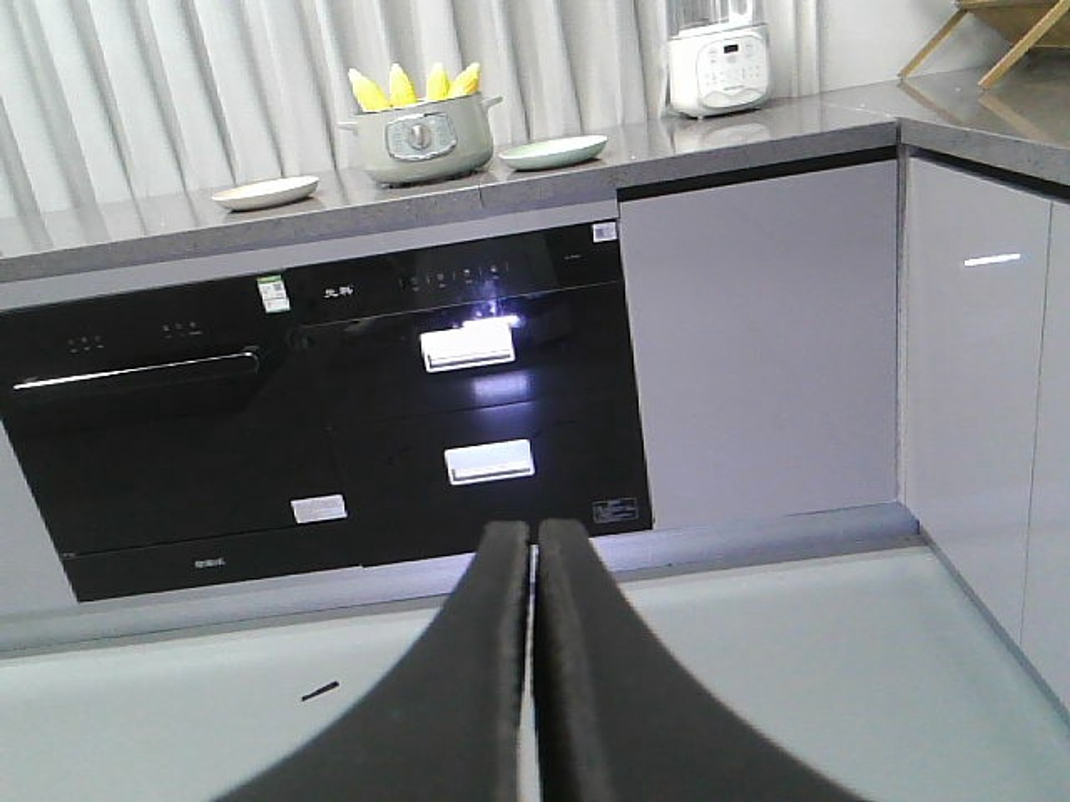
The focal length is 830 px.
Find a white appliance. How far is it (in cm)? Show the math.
Position in the image: (719, 37)
Edge pixels: (669, 58), (768, 58)
Span in the image = 768 - 669 = 99 px
True span: about 20.4 cm
Distance = focal length * true span / span in the image = 830 * 20.4 / 99 = 171.0 cm
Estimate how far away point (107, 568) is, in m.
1.670
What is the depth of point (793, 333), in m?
1.479
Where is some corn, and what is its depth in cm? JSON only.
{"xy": [370, 96], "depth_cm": 153.2}
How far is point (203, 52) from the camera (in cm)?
191.7
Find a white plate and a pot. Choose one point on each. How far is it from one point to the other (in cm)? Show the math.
White plate: pixel (280, 191), depth: about 149.4 cm
Pot: pixel (425, 141), depth: about 143.2 cm
Difference across the image: about 27.8 cm
Depth difference = 149.4 - 143.2 = 6.2 cm
Straight-line distance = sqrt(difference across the image^2 + depth difference^2) = sqrt(27.8^2 + 6.2^2) = 28.5 cm
